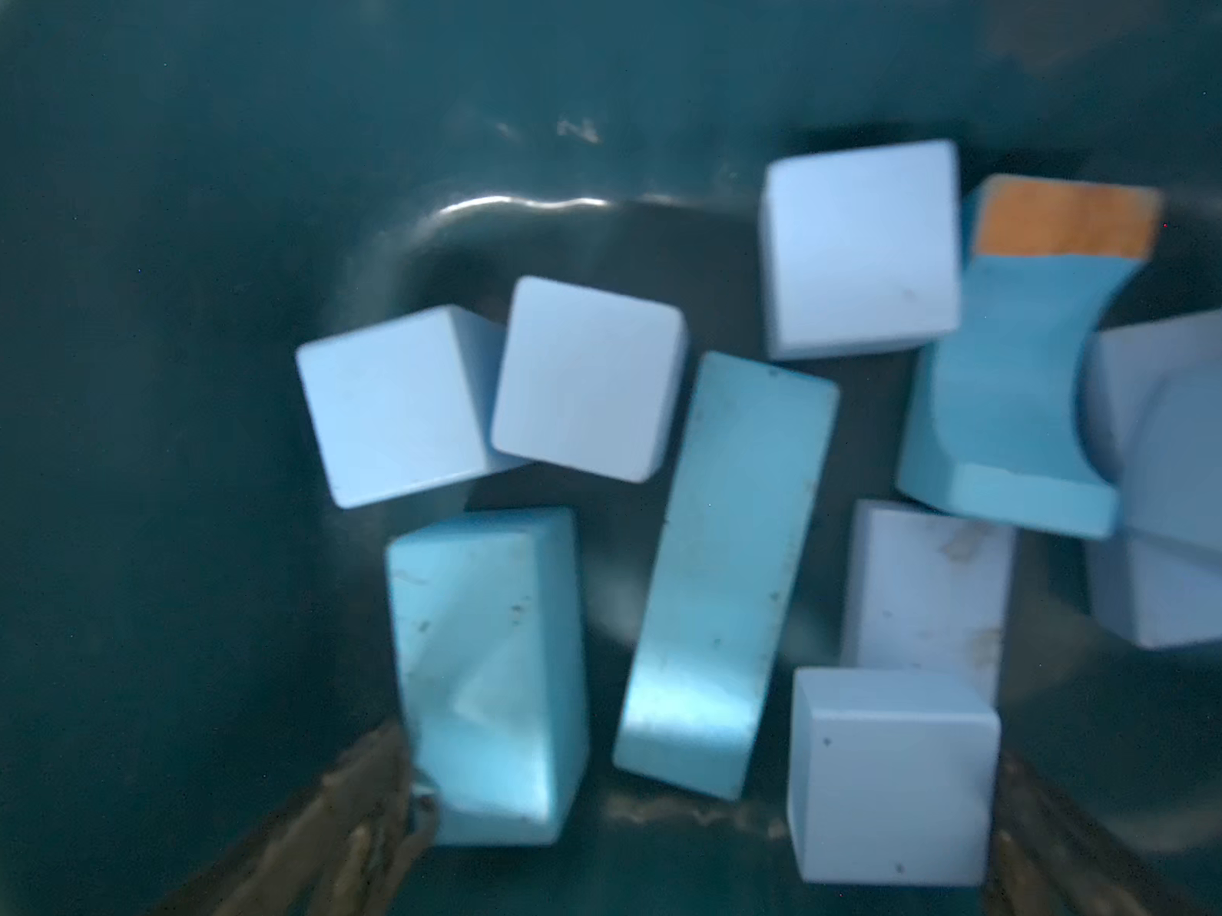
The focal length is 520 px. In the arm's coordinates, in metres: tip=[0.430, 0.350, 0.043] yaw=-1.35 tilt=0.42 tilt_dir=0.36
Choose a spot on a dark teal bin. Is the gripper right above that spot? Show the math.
Dark teal bin: at (211, 167)
Where the gripper would land: (689, 703)
Offset right in the image ≈ -0.080 m
Offset up in the image ≈ 0.095 m
Image right, in the arm's axes = (cos(yaw), sin(yaw)) = (cos(-1.35), sin(-1.35)) = (0.219, -0.976)
Image up, in the arm's axes = (-sin(yaw), cos(yaw)) = (0.976, 0.219)
Move = offset right × image right + offset up × image up = -0.080 × (0.219, -0.976) + 0.095 × (0.976, 0.219) = (0.075, 0.099) m
New position = tip + move = (0.430, 0.350) + (0.075, 0.099) = (0.505, 0.449) m
Length of the move = √(0.075² + 0.099²) = 0.124 m
Lined up (within 0.02 m)? 0.124 ≥ 0.02, so no
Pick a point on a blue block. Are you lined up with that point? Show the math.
Blue block: at (759, 427)
Where the gripper would land: (689, 703)
Offset right in the image ≈ 0.013 m
Offset up in the image ≈ 0.055 m
Image right, in the arm's axes = (cos(yaw), sin(yaw)) = (cos(-1.35), sin(-1.35)) = (0.219, -0.976)
Image up, in the arm's axes = (-sin(yaw), cos(yaw)) = (0.976, 0.219)
Move = offset right × image right + offset up × image up = 0.013 × (0.219, -0.976) + 0.055 × (0.976, 0.219) = (0.057, -0.001) m
New position = tip + move = (0.430, 0.350) + (0.057, -0.001) = (0.487, 0.349) m
Length of the move = √(0.057² + (-0.001)²) = 0.057 m
Lined up (within 0.02 m)? 0.057 ≥ 0.02, so no
